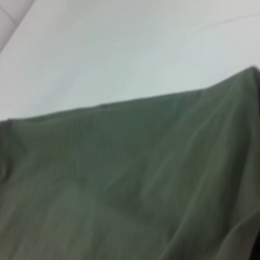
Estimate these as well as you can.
Query: Using depth, how far is the shirt near (137,174) from the surface at (247,183)? Reply in plain English.
Result: Roughly 12 cm in a straight line.
Query: What is the direct line distance between the surface at (140,67) and the surface at (124,160)? Reply in plain English.
Result: Approximately 15 cm.
Query: is the camera less than 18 cm away from the shirt near (137,174)
Result: no
